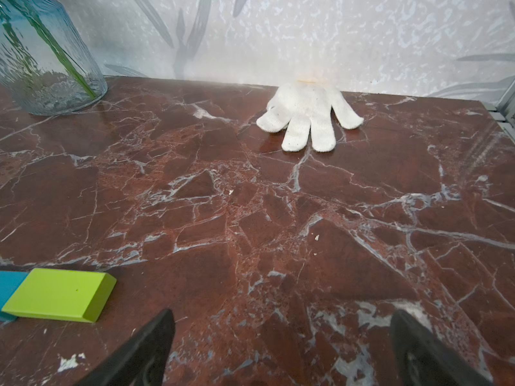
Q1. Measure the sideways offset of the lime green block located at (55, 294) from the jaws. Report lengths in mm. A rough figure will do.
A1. 167 millimetres left

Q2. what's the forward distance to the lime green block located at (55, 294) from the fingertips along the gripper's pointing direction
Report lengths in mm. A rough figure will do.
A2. 48 millimetres

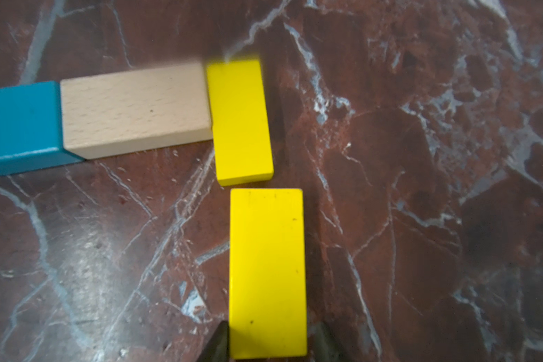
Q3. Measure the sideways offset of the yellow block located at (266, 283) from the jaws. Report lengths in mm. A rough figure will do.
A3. 3 millimetres left

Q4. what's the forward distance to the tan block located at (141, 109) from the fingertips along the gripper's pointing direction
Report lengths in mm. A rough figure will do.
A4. 40 millimetres

